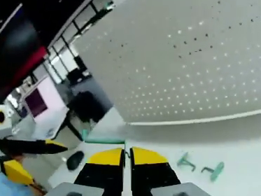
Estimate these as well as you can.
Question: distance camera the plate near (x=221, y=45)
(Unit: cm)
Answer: Its depth is about 24.0 centimeters.

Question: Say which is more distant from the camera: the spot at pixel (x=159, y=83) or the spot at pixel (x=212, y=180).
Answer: The spot at pixel (x=159, y=83) is further away.

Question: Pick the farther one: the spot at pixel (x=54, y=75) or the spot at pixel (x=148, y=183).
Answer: The spot at pixel (x=54, y=75), I'd say.

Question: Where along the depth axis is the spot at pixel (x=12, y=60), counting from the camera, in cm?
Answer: Estimated at 62.1 centimeters.

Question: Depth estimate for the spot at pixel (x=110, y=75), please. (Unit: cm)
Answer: It's 46.5 centimeters away.

